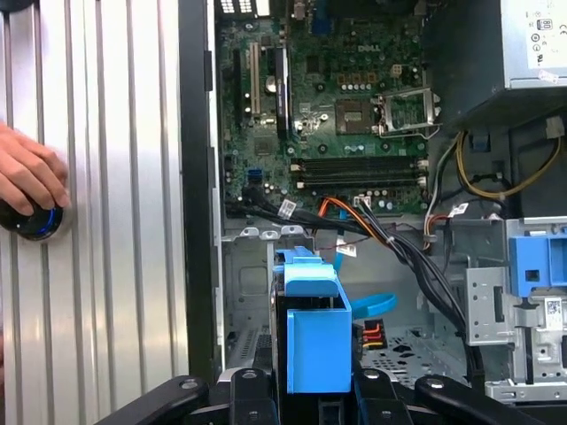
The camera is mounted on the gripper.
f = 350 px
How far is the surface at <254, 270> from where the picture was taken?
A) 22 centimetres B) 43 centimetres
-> B
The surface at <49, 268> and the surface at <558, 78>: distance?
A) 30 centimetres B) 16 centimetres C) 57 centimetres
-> C
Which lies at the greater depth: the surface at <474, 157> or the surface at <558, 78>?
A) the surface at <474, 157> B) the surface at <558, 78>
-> A
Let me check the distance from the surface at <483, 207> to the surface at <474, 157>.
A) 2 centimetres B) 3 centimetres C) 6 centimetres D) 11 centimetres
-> C
